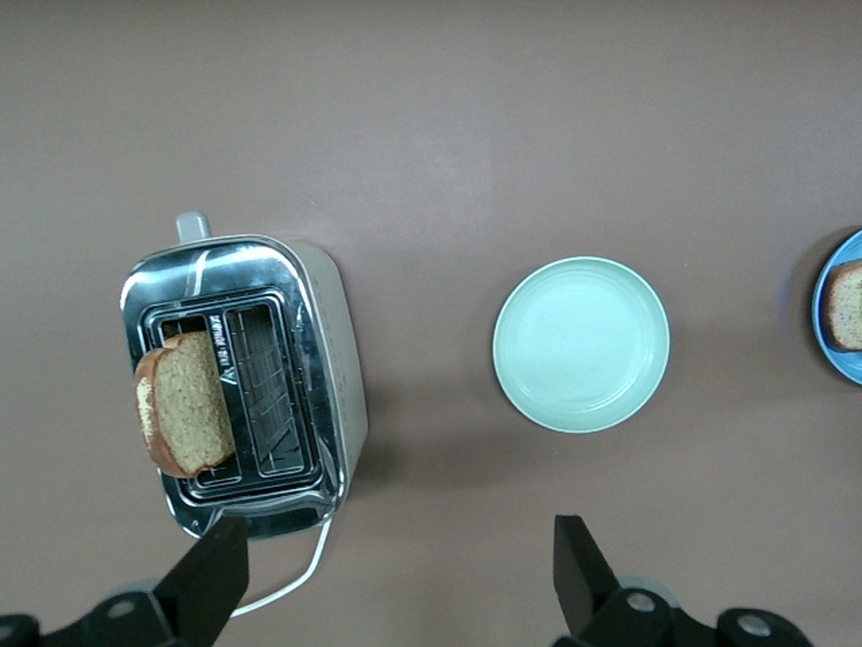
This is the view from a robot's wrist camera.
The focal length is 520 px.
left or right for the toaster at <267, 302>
left
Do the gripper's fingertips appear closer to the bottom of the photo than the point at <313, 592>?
no
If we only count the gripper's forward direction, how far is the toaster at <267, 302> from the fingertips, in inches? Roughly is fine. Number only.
10
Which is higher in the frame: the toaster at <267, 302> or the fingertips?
the toaster at <267, 302>
